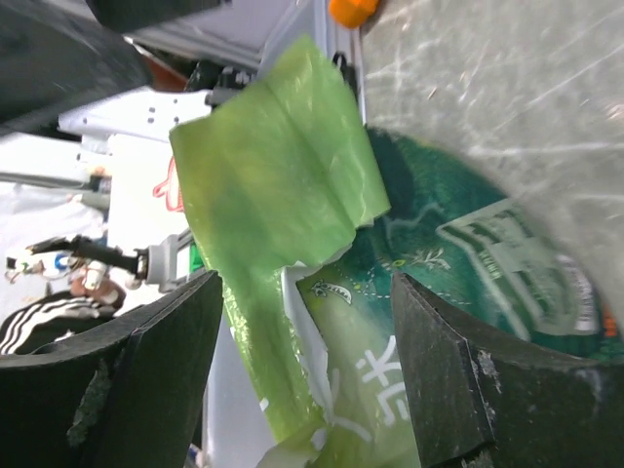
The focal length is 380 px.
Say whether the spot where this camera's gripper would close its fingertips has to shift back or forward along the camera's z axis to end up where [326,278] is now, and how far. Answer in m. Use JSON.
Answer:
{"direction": "forward", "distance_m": 0.038}

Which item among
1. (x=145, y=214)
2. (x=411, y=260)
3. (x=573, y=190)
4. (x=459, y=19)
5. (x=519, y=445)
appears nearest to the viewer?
(x=519, y=445)

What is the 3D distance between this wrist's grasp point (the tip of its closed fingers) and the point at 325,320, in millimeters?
32

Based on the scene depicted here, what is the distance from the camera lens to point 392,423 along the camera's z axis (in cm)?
14.2

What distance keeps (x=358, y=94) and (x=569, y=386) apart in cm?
41.9

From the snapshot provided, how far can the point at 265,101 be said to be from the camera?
22.4 centimetres

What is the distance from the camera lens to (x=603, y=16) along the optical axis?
0.740 feet

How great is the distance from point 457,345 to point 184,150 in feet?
0.62

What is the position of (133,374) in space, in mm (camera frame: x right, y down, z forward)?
(-39, 30, 79)

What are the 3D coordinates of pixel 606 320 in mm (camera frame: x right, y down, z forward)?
(152, 46, 199)

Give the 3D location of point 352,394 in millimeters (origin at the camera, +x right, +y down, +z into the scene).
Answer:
(13, 64, 150)

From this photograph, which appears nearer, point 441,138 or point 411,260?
point 411,260

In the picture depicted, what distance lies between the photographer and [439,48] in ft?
1.10

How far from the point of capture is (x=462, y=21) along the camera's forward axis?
0.31m

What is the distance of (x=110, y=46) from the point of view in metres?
0.12

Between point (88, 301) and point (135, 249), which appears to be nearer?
point (135, 249)

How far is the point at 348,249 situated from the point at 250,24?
58.3 centimetres

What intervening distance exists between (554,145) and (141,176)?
1822 mm

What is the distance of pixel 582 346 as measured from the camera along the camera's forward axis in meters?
0.18

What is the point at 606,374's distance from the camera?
0.04 metres

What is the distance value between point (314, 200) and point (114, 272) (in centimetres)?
99.9

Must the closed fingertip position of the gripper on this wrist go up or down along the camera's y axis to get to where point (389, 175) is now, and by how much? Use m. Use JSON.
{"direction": "up", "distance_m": 0.051}

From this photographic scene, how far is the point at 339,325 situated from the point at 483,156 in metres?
0.19

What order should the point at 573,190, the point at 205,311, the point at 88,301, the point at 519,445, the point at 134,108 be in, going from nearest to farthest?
the point at 519,445 < the point at 205,311 < the point at 573,190 < the point at 134,108 < the point at 88,301

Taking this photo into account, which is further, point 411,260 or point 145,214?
point 145,214

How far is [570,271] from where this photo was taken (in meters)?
0.20

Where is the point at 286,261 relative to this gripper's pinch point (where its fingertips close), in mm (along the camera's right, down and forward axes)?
(-10, -4, 32)
